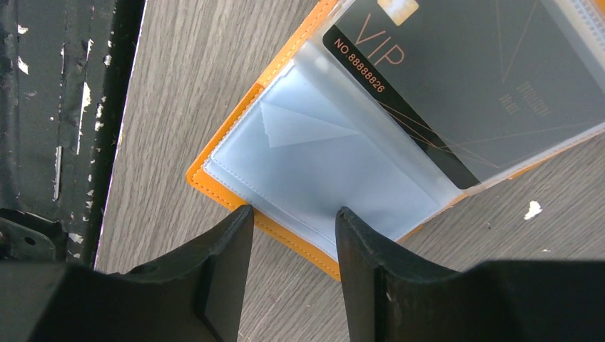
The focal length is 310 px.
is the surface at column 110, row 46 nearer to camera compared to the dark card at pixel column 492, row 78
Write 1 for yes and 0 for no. 0
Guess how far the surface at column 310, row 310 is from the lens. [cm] 19.5 centimetres
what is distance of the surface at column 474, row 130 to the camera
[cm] 11.7 centimetres
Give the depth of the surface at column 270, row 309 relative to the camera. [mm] 199 millimetres
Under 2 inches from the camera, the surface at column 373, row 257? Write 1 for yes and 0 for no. 0
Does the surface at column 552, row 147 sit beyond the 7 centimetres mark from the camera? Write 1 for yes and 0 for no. 1
